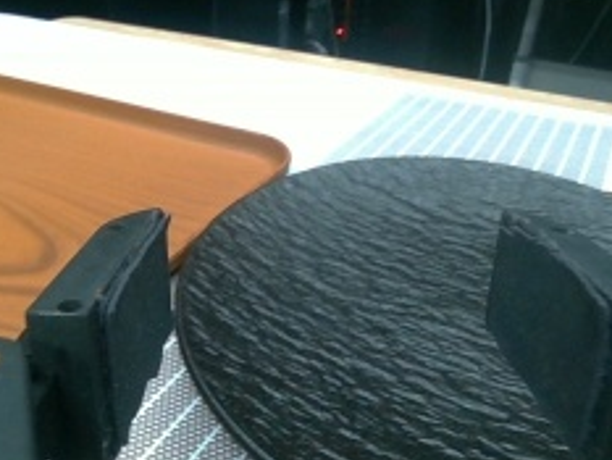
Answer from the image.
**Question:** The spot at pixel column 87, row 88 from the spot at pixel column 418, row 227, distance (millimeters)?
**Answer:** 313 mm

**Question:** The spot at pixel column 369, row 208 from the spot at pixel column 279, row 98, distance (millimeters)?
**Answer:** 194 mm

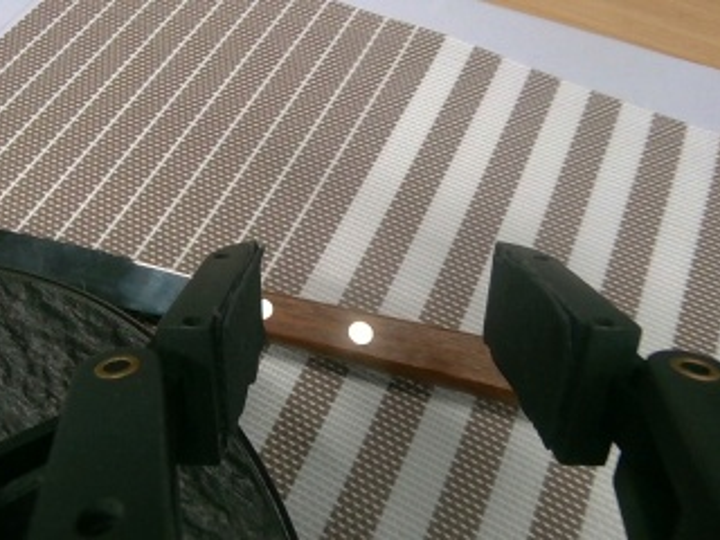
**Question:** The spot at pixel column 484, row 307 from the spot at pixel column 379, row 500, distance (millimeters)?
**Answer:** 61 mm

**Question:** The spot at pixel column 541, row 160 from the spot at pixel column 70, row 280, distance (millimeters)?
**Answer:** 152 mm

